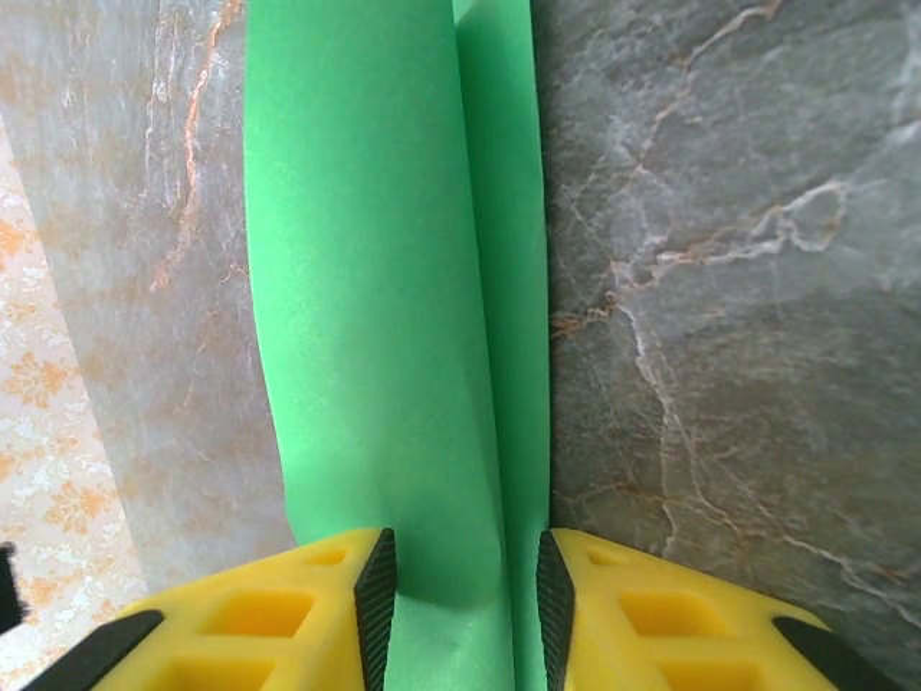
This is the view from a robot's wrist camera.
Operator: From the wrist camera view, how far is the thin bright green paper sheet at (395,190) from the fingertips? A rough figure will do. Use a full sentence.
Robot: The straight-line distance between the gripper tips and the thin bright green paper sheet at (395,190) is 2 in.
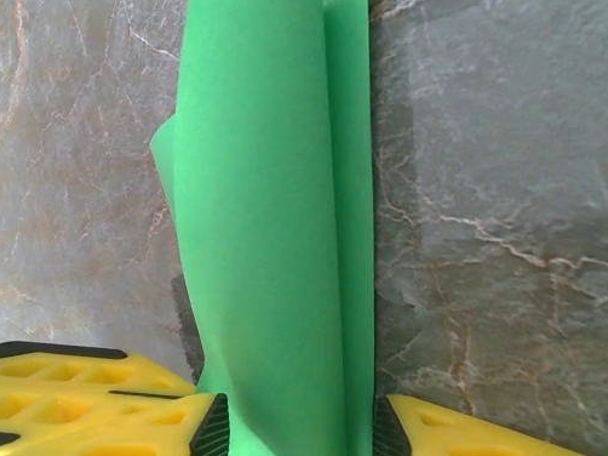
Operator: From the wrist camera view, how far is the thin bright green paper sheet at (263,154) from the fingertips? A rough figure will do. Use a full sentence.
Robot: The straight-line distance between the gripper tips and the thin bright green paper sheet at (263,154) is 2 in.
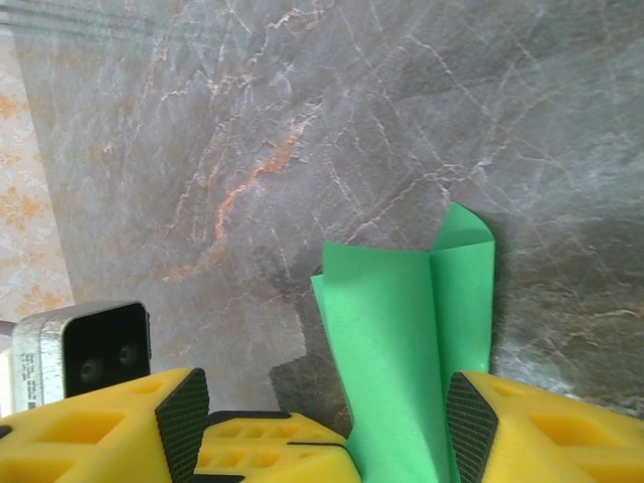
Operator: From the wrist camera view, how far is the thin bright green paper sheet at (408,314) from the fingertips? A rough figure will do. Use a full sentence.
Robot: The straight-line distance between the gripper tips and the thin bright green paper sheet at (408,314) is 1 in.
